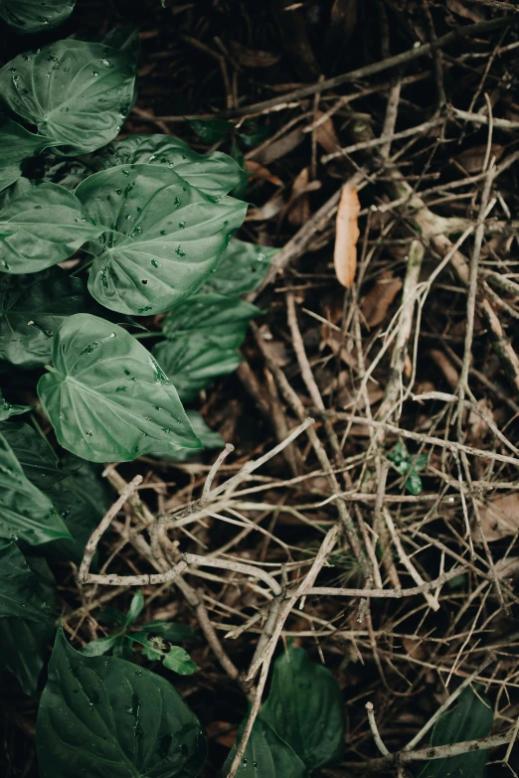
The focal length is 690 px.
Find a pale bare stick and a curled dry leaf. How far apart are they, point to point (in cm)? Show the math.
Pale bare stick: pixel (389, 591), depth ≈ 65.5 cm
Curled dry leaf: pixel (347, 235), depth ≈ 84.1 cm
Offset in the image plane ≈ 38.1 cm
Depth offset = 84.1 - 65.5 = 18.6 cm
Straight-line distance = √(offset in the image plane² + depth offset²) = √(38.1² + 18.6²) = 42.4 cm
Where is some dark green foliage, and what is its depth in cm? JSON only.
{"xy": [109, 395], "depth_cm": 65.2}
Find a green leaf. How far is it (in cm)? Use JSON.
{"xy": [153, 235], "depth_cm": 68.1}
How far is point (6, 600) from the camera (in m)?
0.693
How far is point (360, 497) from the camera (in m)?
0.756
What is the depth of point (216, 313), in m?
0.816
